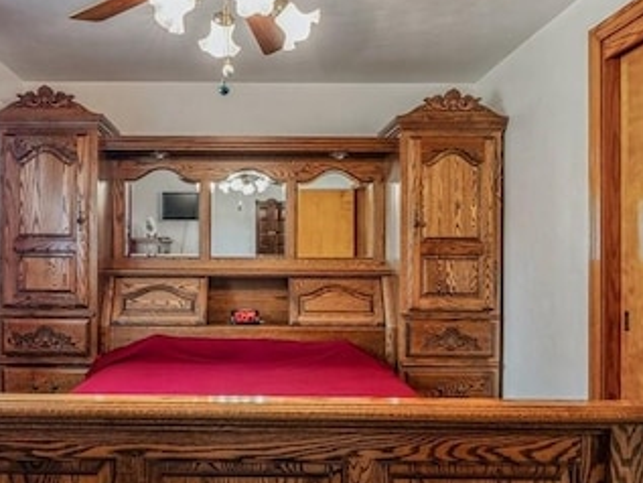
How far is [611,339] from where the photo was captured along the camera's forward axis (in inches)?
102

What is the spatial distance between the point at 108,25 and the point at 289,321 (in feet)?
6.41

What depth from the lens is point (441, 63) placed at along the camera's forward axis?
363 centimetres

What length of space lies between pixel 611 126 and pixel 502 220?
1002 mm

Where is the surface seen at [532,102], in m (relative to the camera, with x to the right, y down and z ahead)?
(1.07, -0.71, 3.28)

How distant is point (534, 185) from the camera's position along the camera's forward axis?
127 inches

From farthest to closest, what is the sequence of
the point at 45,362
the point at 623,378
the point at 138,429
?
the point at 45,362, the point at 623,378, the point at 138,429

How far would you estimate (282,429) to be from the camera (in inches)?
49.5

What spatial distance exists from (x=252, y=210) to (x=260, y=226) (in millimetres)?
115

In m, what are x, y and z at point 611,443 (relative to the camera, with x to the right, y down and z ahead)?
(0.60, 0.43, 1.32)

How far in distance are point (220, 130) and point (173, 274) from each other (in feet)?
3.26

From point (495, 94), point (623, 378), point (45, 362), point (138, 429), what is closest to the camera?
point (138, 429)

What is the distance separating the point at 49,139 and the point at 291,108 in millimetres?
1520

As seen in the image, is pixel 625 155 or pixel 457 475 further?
pixel 625 155

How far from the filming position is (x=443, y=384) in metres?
3.47

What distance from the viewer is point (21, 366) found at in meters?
3.12

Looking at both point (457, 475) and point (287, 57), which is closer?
point (457, 475)

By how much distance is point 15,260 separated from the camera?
3143mm

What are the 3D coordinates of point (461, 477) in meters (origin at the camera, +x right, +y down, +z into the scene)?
(0.30, 0.51, 1.30)

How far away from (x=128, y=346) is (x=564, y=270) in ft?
7.58

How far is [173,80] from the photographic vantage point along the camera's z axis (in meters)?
3.73

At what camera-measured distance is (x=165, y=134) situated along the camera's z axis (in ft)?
12.2
